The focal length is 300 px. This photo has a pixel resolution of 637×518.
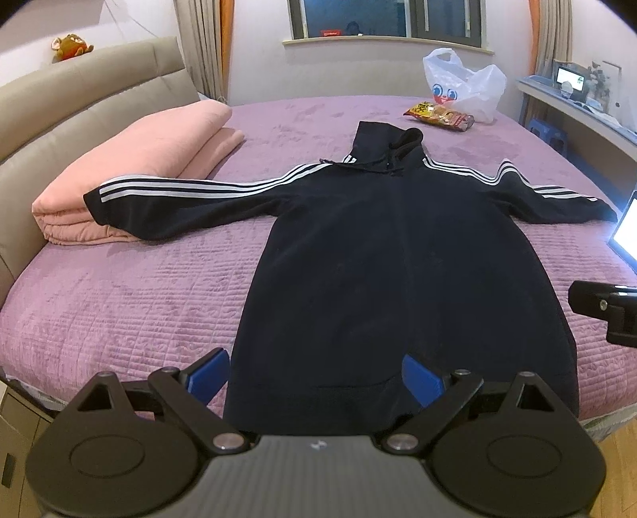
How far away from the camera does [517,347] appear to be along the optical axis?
1.041ft

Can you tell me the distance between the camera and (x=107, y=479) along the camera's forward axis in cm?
3.8

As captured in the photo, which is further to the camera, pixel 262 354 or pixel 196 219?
pixel 196 219

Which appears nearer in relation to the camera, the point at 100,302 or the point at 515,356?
the point at 515,356

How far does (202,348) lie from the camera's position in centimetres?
37.5

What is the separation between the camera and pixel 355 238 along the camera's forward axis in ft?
1.625

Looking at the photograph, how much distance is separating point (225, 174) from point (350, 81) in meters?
1.726

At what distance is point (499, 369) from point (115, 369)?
52.6 centimetres

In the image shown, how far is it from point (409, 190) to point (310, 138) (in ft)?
1.577

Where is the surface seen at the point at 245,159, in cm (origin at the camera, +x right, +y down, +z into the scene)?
(-22.9, -37.3, 84.4)

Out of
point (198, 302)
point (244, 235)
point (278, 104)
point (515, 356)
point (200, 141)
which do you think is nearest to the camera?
point (515, 356)

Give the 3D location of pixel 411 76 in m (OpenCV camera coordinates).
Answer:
(0.711, -1.568, 1.799)

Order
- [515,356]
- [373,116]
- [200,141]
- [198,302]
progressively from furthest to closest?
1. [373,116]
2. [200,141]
3. [198,302]
4. [515,356]

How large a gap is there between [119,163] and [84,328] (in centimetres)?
38.5

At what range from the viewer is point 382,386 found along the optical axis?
313mm

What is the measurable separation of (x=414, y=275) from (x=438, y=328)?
0.098 metres

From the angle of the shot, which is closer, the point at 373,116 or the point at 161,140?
the point at 161,140

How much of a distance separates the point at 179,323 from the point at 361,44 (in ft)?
7.555

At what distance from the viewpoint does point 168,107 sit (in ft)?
4.240

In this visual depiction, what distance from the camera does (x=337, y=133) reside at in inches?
37.48

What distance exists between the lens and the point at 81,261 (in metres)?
0.555

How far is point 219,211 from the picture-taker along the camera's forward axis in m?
0.584

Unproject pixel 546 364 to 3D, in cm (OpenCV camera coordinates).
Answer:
(29.5, 10.9, 29.0)
